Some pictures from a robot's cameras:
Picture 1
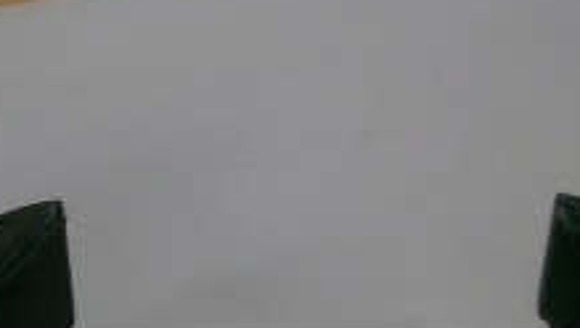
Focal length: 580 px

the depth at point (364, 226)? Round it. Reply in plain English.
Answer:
Seen from the camera, point (364, 226) lies at a depth of 26 centimeters.
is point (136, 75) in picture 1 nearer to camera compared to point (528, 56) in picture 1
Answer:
yes
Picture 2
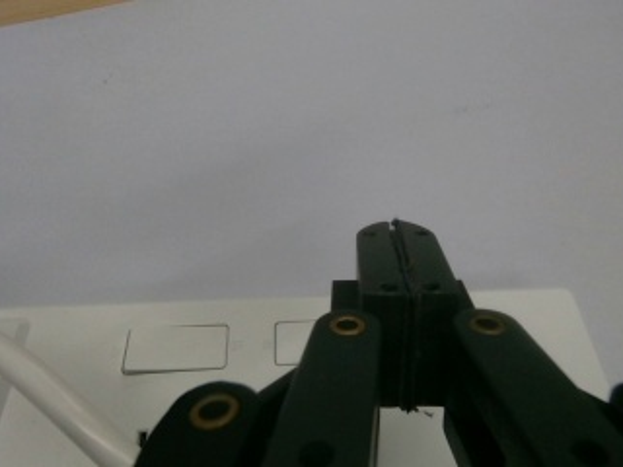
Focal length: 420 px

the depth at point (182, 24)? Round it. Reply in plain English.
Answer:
The picture puts point (182, 24) at a depth of 26 centimeters.
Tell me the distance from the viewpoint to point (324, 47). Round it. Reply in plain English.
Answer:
Seen from the camera, point (324, 47) lies at a depth of 26 centimeters.
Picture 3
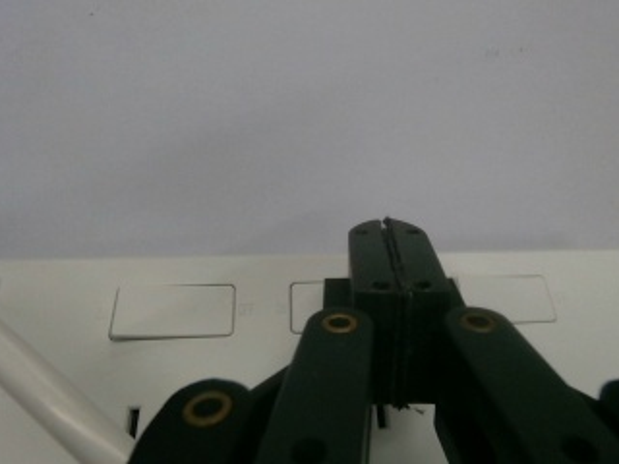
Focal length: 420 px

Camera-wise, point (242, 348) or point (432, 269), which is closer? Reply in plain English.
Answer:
Weighing point (242, 348) against point (432, 269) for camera distance, the nearer is point (432, 269).
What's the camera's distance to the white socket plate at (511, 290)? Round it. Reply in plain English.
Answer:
The white socket plate at (511, 290) has a depth from the camera of 11 centimeters.
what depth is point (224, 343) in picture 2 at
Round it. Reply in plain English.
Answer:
From the lens, point (224, 343) in picture 2 is about 13 centimeters away.
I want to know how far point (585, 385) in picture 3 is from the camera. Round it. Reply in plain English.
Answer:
The distance between the camera and point (585, 385) in picture 3 comes out to 10 centimeters.
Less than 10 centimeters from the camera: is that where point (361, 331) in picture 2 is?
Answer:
yes
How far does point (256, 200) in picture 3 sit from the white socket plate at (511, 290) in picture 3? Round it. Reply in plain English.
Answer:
Straight-line distance, the white socket plate at (511, 290) in picture 3 to point (256, 200) in picture 3: 9 centimeters.
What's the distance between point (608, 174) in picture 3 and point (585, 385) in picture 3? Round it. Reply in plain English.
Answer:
Going straight from point (608, 174) in picture 3 to point (585, 385) in picture 3 covers 11 centimeters.
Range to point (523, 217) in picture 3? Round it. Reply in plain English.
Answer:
Point (523, 217) in picture 3 is at a depth of 16 centimeters.
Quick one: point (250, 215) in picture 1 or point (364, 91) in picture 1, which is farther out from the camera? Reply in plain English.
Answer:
Measured from the camera, the farther of point (364, 91) in picture 1 and point (250, 215) in picture 1 is point (364, 91) in picture 1.
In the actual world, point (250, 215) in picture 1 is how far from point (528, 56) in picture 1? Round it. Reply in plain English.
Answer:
Point (528, 56) in picture 1 lies at a distance from point (250, 215) in picture 1 of about 23 centimeters.
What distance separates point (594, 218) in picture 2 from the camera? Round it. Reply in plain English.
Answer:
The distance between the camera and point (594, 218) in picture 2 comes out to 20 centimeters.
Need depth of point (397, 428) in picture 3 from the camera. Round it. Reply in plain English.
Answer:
Looking through the camera, point (397, 428) in picture 3 is about 8 centimeters away.
